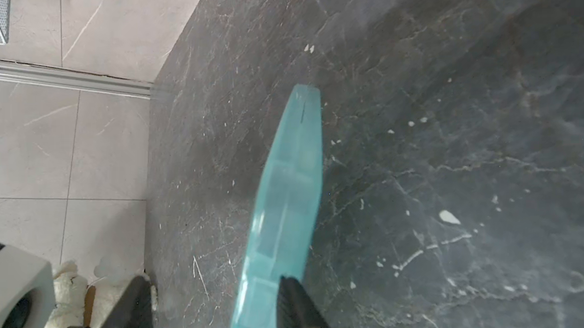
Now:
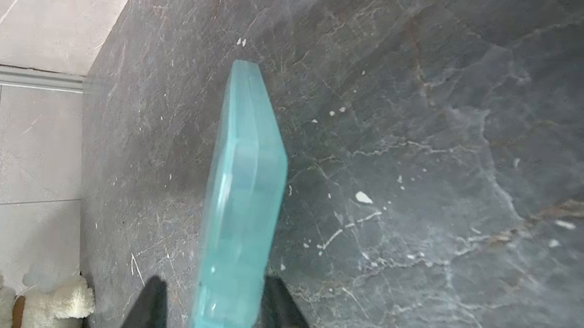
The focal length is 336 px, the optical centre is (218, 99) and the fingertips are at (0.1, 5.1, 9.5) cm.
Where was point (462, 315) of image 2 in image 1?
out of view
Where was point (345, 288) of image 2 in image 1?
[426, 316]
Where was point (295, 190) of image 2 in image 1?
[367, 205]
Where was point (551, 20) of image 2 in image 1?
out of view
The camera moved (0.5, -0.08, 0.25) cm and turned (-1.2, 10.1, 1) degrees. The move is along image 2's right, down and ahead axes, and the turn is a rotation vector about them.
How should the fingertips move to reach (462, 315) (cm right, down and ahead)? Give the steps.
In image 1: out of view, so can't triangulate
Depth by eye ≈ 13.8 cm
Right of the camera ≈ 10.1 cm
Down from the camera ≈ 8.3 cm
Offset = (right, down, depth) - fingertips = (10.1, 8.3, 13.8) - (0.1, 5.1, 9.5) = (10.0, 3.2, 4.3) cm
Would closing now pinch that exact spot? no
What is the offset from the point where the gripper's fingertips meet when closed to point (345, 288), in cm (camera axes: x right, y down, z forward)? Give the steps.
In image 1: (426, 316)
Lens distortion: small
With the camera's turn undone = (426, 316) rotated by (1.2, -10.1, -1) degrees = (353, 285)
Shift in x = 353 - 345 = 8 px, too small to triangulate
Depth by eye ≈ 18.3 cm
Right of the camera ≈ 7.0 cm
Down from the camera ≈ 9.6 cm
Offset = (right, down, depth) - fingertips = (7.0, 9.6, 18.3) - (0.1, 5.1, 9.5) = (6.9, 4.5, 8.8) cm
Would closing now pinch that exact spot? no
